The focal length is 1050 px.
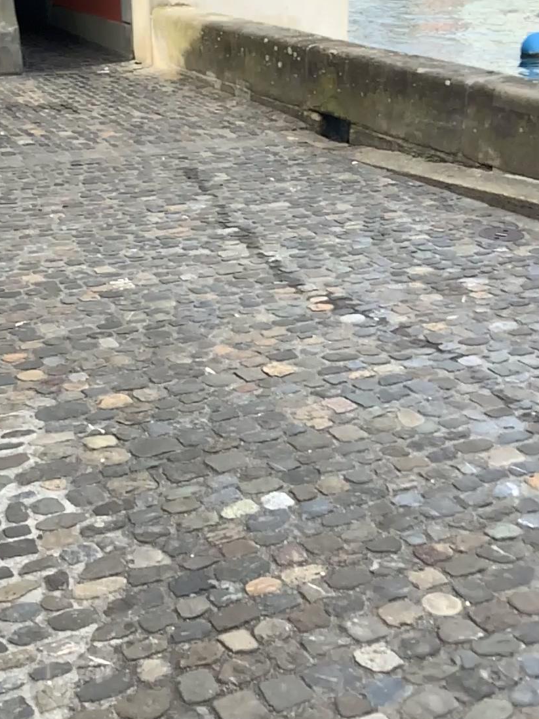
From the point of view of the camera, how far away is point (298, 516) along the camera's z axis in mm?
2748

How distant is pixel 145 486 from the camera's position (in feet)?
9.34

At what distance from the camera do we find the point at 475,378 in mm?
3562

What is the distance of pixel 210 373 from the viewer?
3.53 m

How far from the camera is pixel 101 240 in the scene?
4792 millimetres

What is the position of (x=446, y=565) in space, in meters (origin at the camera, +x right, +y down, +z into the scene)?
(0.42, 0.49, 2.56)

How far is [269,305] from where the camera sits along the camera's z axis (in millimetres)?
4144

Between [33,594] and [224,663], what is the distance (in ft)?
1.62

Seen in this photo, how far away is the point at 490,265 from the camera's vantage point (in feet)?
15.4

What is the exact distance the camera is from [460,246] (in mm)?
4957

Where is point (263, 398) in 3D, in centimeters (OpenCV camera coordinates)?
(-2, 12, 337)

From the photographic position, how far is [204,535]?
104 inches

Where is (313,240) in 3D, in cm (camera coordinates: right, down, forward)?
(21, -56, 496)
